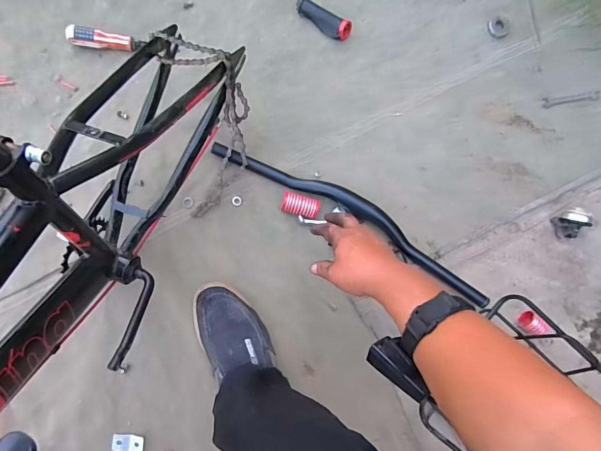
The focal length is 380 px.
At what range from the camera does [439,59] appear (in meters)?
0.766

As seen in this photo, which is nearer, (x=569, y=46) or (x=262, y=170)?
(x=262, y=170)

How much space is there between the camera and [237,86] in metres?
0.596

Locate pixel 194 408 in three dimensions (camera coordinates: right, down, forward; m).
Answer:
(-0.175, 0.301, 0.604)

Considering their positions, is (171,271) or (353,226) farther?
(171,271)

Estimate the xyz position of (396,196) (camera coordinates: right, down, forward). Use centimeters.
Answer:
(17.0, -5.0, 70.9)

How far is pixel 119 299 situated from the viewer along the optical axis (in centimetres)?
61.1

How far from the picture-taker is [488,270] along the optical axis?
0.695 m

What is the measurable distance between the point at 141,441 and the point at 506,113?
0.858 meters

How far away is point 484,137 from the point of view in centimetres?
74.3

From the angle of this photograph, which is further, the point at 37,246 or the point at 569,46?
the point at 569,46

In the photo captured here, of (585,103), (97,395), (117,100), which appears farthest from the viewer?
(585,103)

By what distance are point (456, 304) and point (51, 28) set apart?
0.778m

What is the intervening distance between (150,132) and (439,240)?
0.513 metres

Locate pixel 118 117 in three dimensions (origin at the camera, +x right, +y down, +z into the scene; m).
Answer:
(-0.320, -0.188, 0.658)

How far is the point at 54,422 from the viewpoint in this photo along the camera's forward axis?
57.3cm

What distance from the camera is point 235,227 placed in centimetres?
66.3

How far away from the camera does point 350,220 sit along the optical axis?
52.5 cm

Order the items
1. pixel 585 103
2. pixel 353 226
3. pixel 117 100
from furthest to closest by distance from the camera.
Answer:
pixel 585 103 → pixel 117 100 → pixel 353 226

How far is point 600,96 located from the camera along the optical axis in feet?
2.559

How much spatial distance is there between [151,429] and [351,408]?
1.088 feet

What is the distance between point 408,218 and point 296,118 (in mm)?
272

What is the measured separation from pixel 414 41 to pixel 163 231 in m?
0.589
